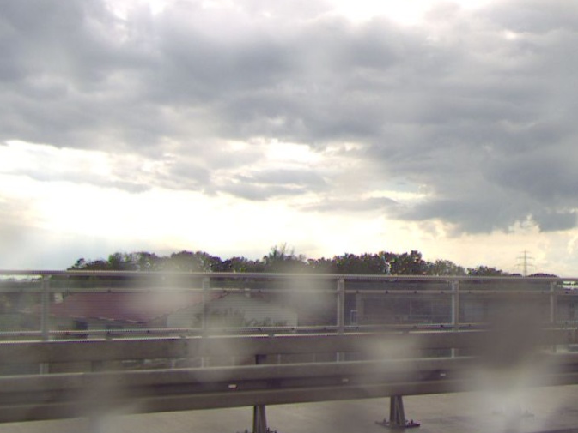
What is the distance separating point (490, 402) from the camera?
8.26 meters

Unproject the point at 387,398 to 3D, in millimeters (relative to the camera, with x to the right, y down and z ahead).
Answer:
(906, 1590, 7567)

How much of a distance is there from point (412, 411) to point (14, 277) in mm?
4575

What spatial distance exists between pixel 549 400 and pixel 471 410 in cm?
111

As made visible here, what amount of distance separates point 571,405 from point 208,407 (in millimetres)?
3581

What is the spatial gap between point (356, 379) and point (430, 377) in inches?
29.0

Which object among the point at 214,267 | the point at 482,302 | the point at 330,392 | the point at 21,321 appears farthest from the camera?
the point at 482,302

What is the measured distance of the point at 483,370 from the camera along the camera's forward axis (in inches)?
303

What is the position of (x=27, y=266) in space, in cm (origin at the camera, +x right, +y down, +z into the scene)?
(-278, 53, 951)

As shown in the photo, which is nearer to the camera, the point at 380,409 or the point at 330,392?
the point at 330,392

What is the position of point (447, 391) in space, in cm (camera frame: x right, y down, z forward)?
(173, 183, 898)

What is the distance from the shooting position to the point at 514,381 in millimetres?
7765

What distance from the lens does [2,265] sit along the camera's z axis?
9.40 metres

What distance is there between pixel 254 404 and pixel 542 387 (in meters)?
3.90

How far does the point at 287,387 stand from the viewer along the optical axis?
6826mm

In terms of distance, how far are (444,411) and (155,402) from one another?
2824mm

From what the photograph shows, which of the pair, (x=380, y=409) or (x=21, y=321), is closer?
(x=380, y=409)

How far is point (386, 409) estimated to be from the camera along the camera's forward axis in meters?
7.64

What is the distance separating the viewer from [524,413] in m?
7.70

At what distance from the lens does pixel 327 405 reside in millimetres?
7973

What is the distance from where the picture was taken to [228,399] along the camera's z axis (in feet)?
21.9

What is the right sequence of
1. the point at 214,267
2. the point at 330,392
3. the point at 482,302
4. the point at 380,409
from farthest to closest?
1. the point at 482,302
2. the point at 214,267
3. the point at 380,409
4. the point at 330,392
